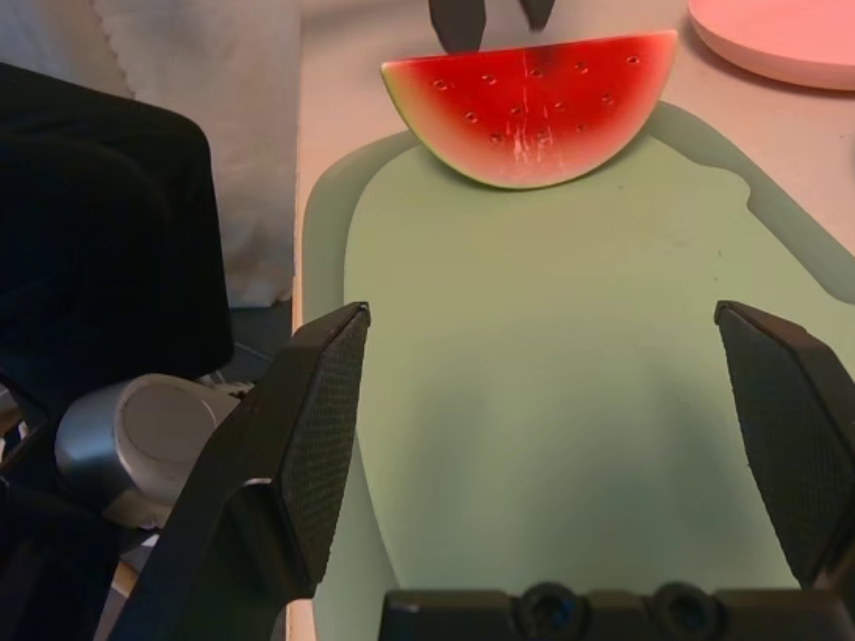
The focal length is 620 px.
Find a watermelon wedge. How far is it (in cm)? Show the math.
Location: (516, 116)
Opposite edges: (413, 129), (654, 103)
Span in pixels = sqrt((654 - 413)^2 + (129 - 103)^2) = 242 px
Real span ≈ 11.5 cm
Depth = focal length * real span / span in pixels = 620 * 11.5 / 242 = 29.5 cm
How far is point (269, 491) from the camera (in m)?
0.08
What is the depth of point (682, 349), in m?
0.22
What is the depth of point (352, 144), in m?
0.35
